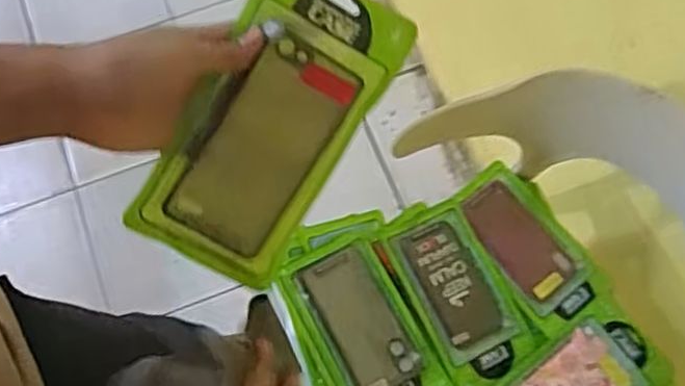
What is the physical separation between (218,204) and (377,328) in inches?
17.15

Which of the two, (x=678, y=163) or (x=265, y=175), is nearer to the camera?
(x=265, y=175)

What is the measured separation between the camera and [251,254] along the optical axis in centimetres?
49.7

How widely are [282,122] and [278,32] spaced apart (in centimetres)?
5.8

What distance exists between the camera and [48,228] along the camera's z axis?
4.540 ft

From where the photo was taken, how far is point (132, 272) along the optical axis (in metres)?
1.412

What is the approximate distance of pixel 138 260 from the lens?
1413 millimetres

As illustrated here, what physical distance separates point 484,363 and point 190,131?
0.544 meters

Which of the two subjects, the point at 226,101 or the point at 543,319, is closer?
the point at 226,101

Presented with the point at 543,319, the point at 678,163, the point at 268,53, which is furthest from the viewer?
the point at 543,319

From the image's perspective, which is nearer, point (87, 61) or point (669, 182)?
point (87, 61)

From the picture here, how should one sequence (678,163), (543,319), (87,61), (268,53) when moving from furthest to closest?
(543,319) > (678,163) > (268,53) > (87,61)

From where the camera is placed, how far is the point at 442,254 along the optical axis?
2.978ft

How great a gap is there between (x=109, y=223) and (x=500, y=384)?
32.63 inches

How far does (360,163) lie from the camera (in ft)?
5.240

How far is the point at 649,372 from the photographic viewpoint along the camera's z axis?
0.898 m

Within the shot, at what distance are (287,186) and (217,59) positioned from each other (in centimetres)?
9.7

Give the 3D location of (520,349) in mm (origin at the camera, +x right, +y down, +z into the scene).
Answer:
(198, 174, 896)

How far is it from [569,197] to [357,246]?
0.431 metres

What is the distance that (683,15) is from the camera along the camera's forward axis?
0.805m

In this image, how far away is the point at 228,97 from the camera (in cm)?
46.3

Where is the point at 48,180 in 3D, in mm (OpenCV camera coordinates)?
(-564, -23, 1376)

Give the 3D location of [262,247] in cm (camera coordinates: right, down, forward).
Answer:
(-5.5, 3.5, 49.7)
